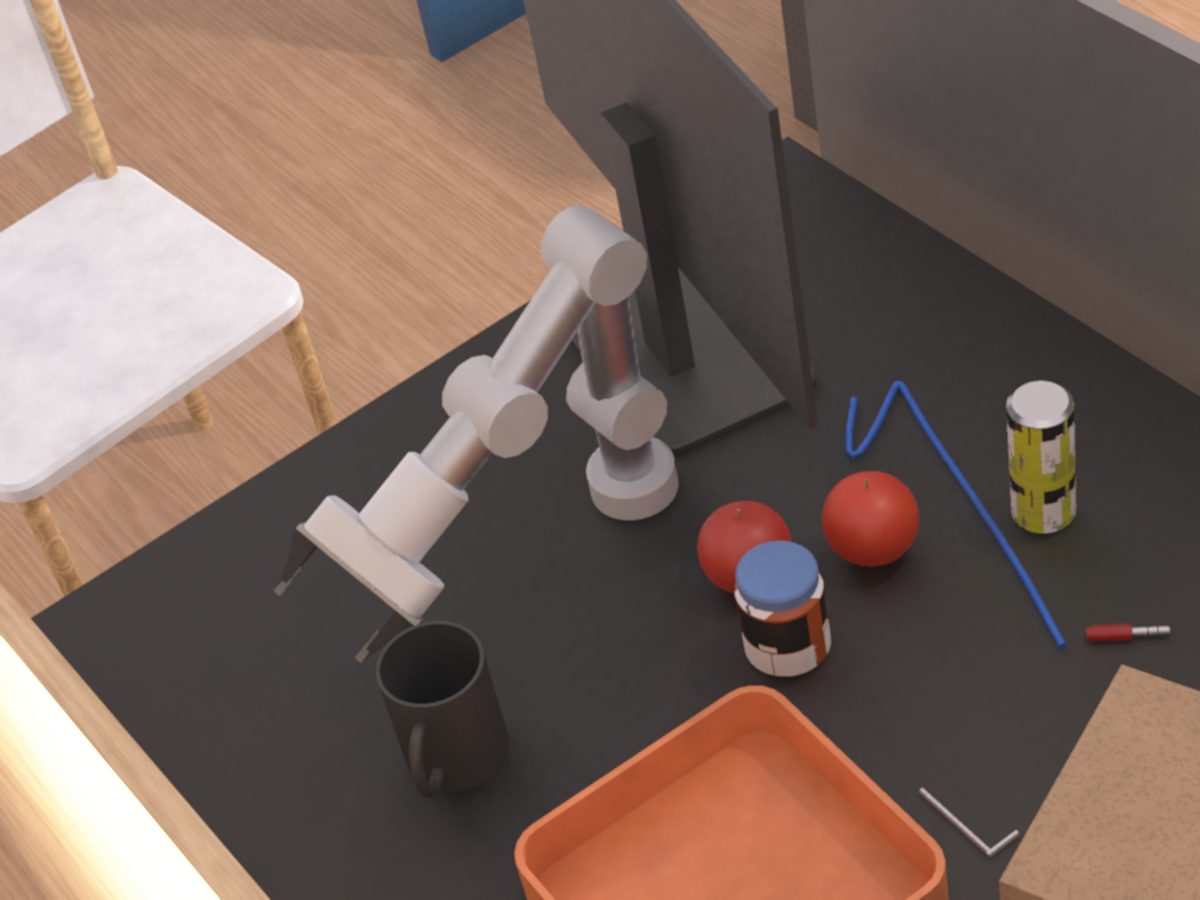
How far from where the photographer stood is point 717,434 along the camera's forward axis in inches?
83.78

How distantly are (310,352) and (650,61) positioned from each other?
106.6 cm

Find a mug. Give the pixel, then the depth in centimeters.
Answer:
(452, 726), 184.3 centimeters

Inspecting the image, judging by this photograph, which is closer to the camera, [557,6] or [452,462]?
[452,462]

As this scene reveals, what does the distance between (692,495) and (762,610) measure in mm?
234

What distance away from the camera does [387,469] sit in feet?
7.11

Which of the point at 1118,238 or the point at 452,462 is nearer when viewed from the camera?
the point at 452,462

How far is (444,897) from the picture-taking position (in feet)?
6.01

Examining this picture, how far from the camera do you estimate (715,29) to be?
3.85 metres

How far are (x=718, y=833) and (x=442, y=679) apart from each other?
0.26 metres

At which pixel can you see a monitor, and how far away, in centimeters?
(687, 206), 199.8 centimeters

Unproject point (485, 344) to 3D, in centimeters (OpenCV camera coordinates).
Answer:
(-10.9, -10.0, 226.4)

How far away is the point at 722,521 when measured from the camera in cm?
196.3

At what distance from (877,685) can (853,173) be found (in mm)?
715

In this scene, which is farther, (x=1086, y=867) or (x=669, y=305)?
(x=669, y=305)

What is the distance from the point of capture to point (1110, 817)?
174.7 cm

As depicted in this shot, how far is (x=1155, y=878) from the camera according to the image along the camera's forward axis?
67.14 inches

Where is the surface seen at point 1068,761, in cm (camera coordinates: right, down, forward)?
(35.1, 23.3, 178.7)

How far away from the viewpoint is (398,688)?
1.90 metres
